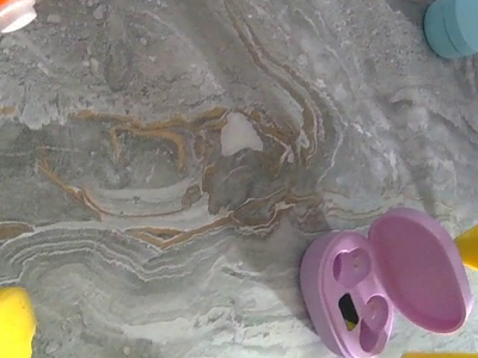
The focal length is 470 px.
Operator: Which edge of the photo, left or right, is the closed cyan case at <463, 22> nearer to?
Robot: Right.
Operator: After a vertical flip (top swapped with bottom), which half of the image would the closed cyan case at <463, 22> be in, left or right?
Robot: Right.
